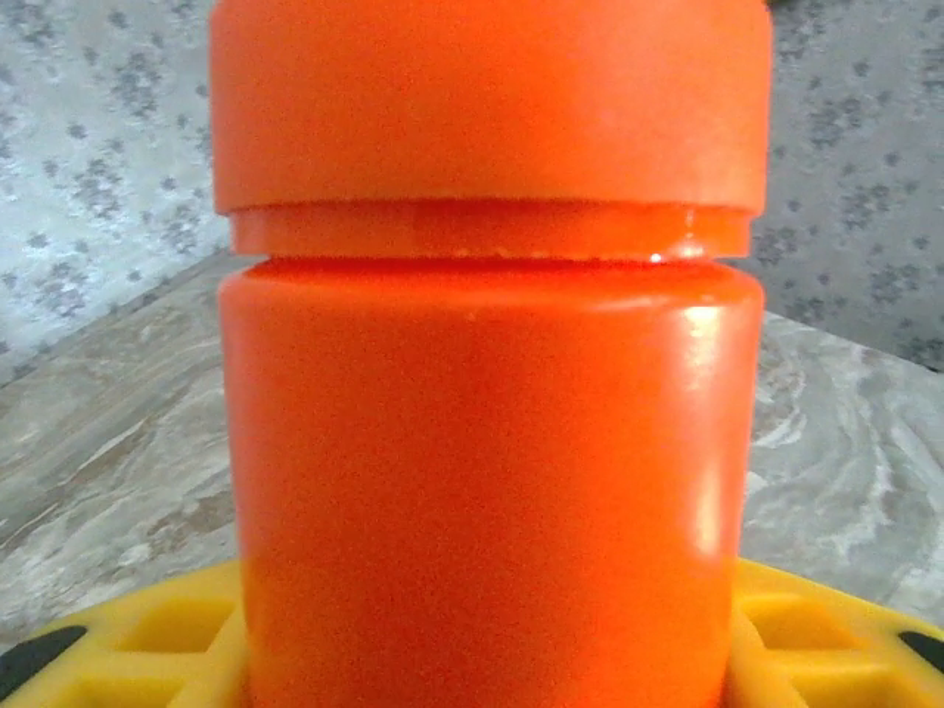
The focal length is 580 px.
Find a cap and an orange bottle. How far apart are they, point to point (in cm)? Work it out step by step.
Cap: at (362, 102), depth ≈ 4.2 cm
Orange bottle: at (490, 339), depth ≈ 4.3 cm
Offset in the image plane ≈ 2.0 cm
Depth offset = 4.3 - 4.2 = 0.1 cm
Straight-line distance = √(offset in the image plane² + depth offset²) = √(2.0² + 0.1²) = 2.0 cm
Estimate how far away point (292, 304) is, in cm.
4.6
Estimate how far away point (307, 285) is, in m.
0.05
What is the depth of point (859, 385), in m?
0.50
